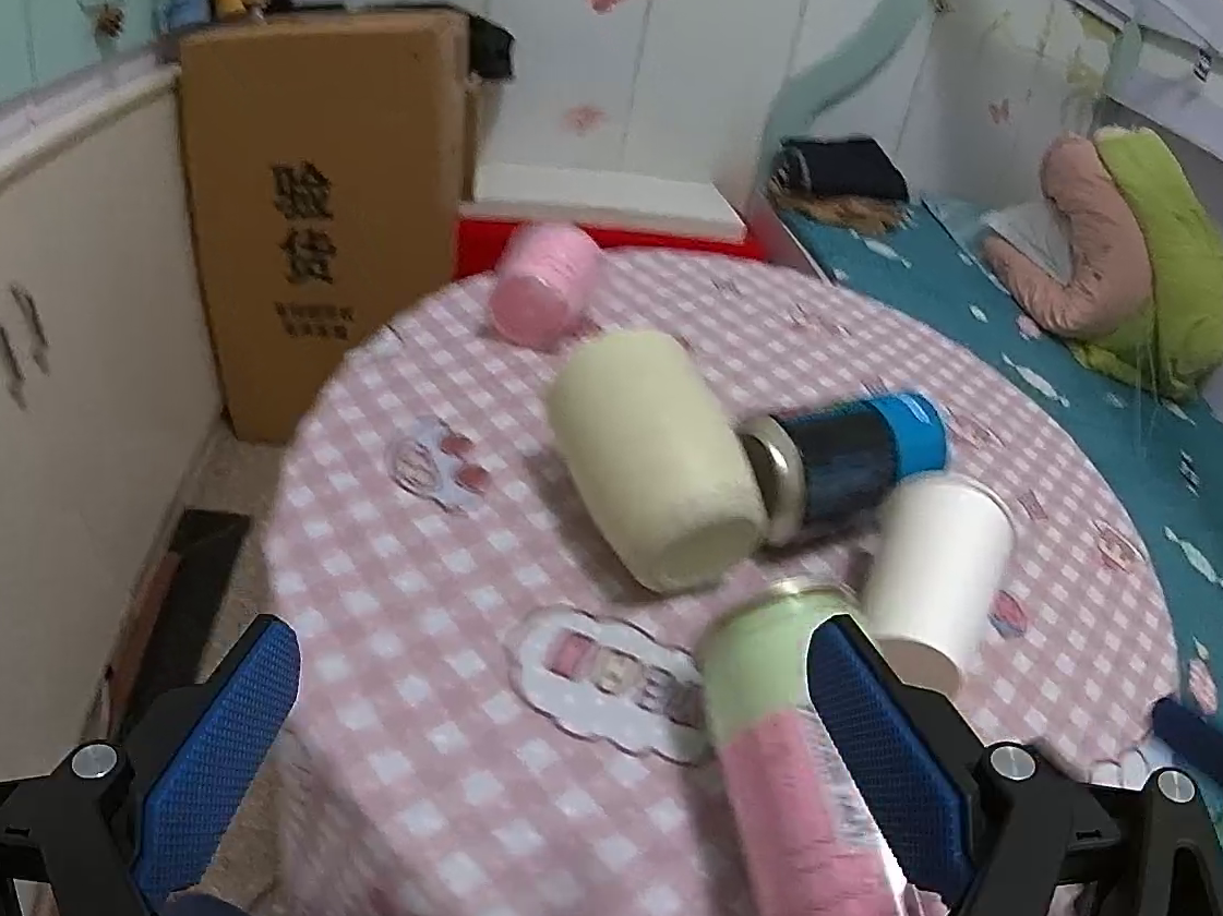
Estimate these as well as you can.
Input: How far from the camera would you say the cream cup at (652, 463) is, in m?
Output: 0.26 m.
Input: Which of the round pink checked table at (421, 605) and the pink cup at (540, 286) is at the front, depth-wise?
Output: The round pink checked table.
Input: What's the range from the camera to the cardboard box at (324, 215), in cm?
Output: 99 cm.
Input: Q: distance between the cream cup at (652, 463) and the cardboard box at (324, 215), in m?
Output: 0.91 m.
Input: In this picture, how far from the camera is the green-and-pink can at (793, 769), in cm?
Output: 17 cm.
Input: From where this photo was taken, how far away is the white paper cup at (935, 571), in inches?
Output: 9 in.
